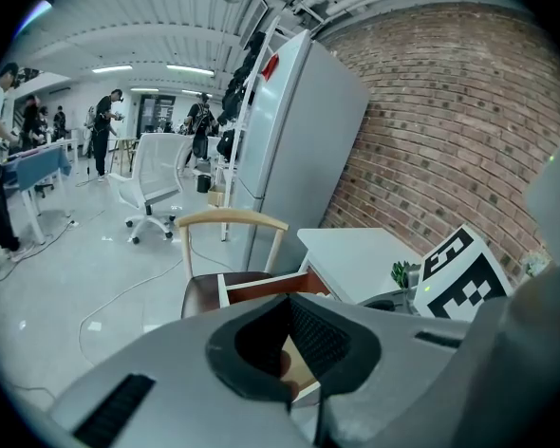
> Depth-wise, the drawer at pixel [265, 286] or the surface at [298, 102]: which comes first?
the drawer at pixel [265, 286]
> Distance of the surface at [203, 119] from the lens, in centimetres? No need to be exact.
approximately 229 cm
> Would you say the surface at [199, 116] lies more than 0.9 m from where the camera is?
yes
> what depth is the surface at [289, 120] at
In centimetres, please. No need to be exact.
approximately 56 cm
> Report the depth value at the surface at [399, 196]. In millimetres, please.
approximately 619 mm
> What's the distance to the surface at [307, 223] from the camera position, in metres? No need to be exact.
approximately 0.98 m
